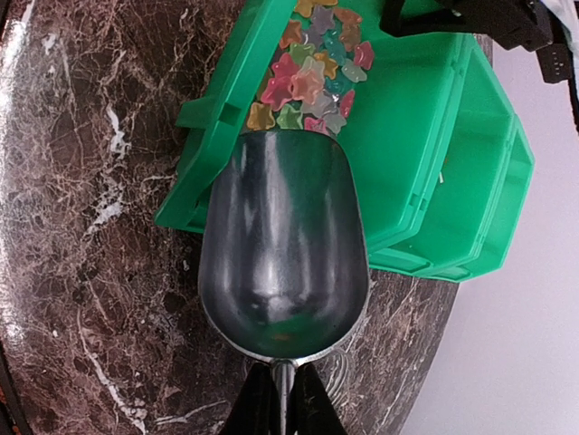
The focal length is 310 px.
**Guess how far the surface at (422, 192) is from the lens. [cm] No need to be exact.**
17

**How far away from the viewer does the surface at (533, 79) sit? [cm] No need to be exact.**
44

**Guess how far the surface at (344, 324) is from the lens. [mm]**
93

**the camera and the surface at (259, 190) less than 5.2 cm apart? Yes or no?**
no

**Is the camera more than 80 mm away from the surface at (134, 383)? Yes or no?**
yes

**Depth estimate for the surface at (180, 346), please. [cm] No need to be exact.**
22

